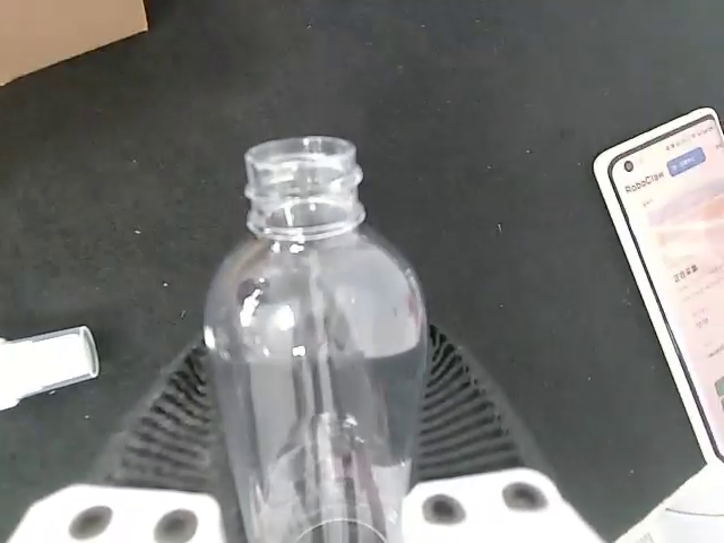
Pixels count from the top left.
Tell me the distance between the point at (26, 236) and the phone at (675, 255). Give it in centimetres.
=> 26.4 cm
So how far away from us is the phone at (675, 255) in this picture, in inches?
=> 9.2 in
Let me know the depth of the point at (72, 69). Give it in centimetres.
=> 18.0 cm
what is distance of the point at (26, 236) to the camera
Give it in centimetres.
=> 17.4 cm
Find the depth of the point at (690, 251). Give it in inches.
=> 9.3 in
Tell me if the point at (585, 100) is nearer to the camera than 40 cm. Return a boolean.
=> true
